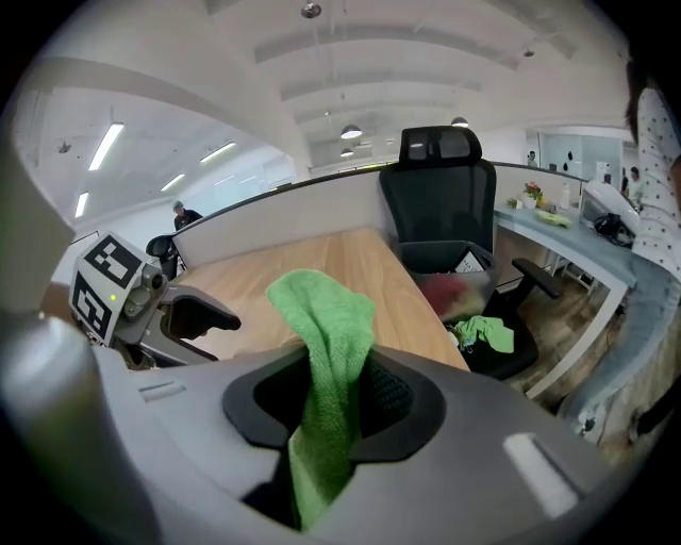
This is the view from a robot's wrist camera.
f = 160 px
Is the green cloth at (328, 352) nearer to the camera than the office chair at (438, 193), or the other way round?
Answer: green cloth
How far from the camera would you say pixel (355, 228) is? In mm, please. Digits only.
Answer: 745
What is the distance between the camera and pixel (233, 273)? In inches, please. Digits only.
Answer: 22.8
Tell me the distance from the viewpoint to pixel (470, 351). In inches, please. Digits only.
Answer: 15.6
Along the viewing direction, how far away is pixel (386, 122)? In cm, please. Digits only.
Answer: 446.3
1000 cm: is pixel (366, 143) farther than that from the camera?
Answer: nope
